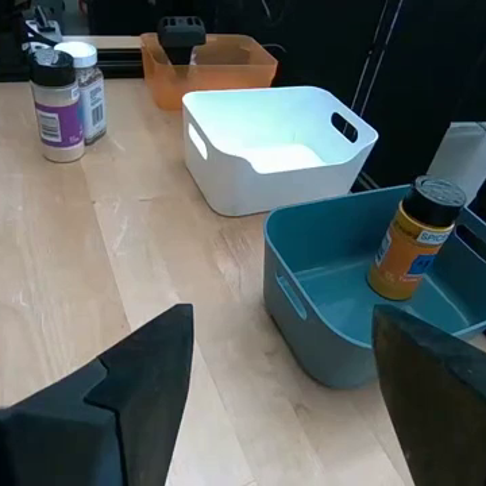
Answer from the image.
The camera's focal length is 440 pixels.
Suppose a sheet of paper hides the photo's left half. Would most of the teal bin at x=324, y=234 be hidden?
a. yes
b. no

b

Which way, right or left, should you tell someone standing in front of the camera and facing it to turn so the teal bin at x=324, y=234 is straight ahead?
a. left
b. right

a

